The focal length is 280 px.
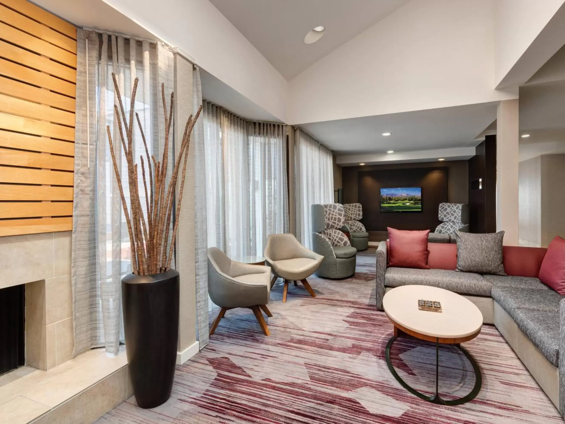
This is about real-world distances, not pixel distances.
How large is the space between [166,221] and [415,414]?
199 cm

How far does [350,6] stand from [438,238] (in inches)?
131

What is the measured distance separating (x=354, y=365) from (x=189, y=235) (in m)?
1.70

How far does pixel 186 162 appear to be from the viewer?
2.09 m

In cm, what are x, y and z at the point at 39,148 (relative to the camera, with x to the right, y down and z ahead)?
(-154, -40, 183)

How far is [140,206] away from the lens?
1.82 meters

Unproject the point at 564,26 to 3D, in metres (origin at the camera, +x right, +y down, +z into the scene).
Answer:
(2.14, -1.41, 2.10)

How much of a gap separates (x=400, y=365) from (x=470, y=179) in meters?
5.88

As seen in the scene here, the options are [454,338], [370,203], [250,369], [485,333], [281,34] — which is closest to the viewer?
[454,338]

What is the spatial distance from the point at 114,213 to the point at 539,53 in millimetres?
3873

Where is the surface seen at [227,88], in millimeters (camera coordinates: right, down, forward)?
(-597, -1332, 3077)

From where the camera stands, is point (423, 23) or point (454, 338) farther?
point (423, 23)

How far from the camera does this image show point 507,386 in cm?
193

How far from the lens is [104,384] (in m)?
1.79

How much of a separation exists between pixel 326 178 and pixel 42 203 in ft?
18.7

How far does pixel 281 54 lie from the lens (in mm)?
3888

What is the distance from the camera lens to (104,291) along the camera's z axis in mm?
2076

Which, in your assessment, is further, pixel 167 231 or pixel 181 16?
pixel 181 16

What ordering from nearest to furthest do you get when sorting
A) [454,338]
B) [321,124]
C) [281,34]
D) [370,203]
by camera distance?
[454,338]
[281,34]
[321,124]
[370,203]

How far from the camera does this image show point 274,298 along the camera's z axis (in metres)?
3.84

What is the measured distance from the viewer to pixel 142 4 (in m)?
2.02

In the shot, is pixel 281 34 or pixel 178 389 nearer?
pixel 178 389

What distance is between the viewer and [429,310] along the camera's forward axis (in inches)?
83.2
